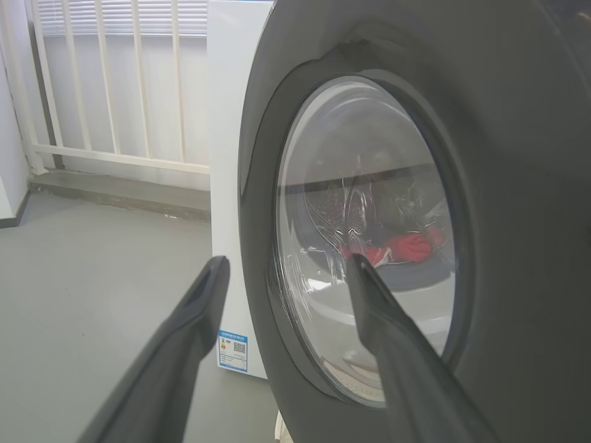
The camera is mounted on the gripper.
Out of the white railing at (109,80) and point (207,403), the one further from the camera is the white railing at (109,80).
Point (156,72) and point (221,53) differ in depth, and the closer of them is point (221,53).
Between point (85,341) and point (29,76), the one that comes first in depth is point (85,341).
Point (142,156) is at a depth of 121.7 centimeters.
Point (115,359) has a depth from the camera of 69.3 centimeters.
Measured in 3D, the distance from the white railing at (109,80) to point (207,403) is 115.0 centimeters.
